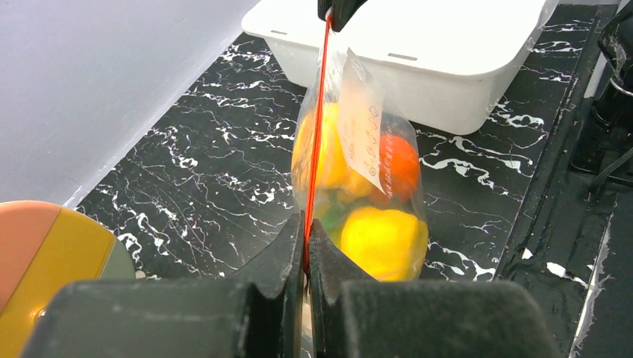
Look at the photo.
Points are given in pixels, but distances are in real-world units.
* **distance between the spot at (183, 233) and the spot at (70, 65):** 387 millimetres
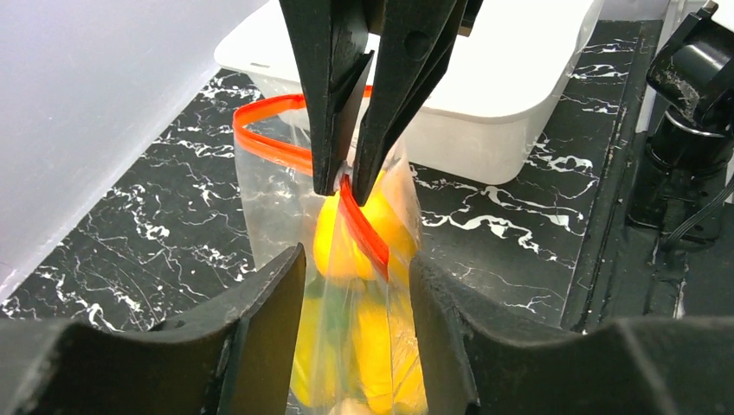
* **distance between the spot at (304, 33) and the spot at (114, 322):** 504 millimetres
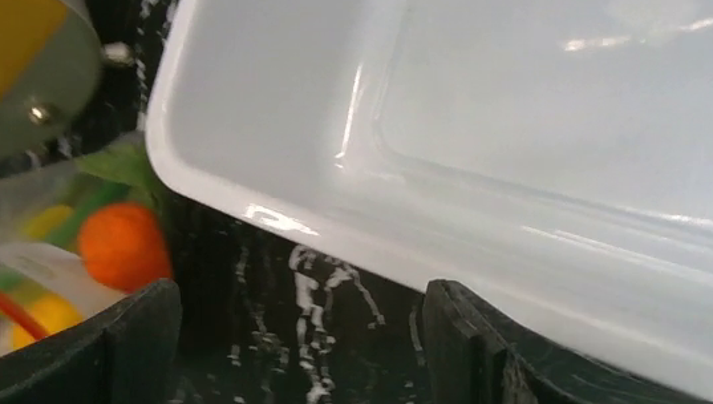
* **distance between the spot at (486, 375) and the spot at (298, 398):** 348 millimetres
